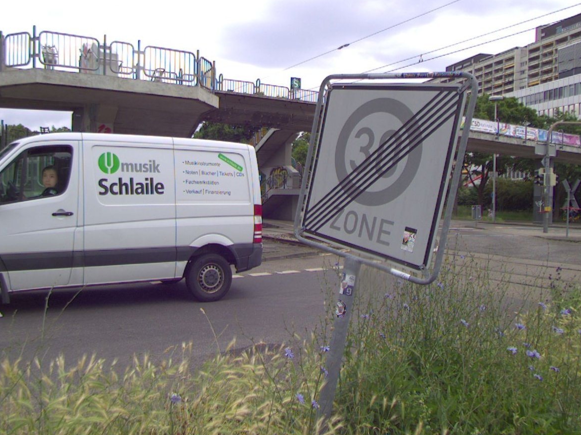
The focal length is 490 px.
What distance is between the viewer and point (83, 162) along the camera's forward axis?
6221mm

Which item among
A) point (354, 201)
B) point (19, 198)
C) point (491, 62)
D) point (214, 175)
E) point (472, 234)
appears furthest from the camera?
point (472, 234)

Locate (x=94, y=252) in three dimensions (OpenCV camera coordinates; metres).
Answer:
(-2.56, 0.44, 6.24)

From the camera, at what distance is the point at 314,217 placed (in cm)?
276

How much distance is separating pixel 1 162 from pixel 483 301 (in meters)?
6.86

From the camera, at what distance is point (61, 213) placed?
239 inches

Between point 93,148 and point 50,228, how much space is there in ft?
3.78

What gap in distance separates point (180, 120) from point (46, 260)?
10568 millimetres

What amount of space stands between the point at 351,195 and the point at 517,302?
581 cm

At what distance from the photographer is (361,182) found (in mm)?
2536

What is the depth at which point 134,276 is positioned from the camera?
666 cm

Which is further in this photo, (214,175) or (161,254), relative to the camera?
(214,175)

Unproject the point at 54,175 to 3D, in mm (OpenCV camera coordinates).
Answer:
(-3134, -536, 6275)

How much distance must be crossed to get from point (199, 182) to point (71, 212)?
1859 millimetres

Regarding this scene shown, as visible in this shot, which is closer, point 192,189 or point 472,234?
point 192,189

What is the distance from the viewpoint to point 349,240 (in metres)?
2.55

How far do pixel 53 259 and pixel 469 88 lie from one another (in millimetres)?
5438

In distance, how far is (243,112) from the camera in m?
24.9

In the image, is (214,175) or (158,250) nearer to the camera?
(158,250)

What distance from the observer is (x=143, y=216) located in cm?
667

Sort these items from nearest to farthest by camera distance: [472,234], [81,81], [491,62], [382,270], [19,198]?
1. [491,62]
2. [19,198]
3. [382,270]
4. [81,81]
5. [472,234]

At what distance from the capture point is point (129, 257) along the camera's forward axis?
657cm

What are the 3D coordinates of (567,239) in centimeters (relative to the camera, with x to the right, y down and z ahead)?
(1005, 76, 1913)
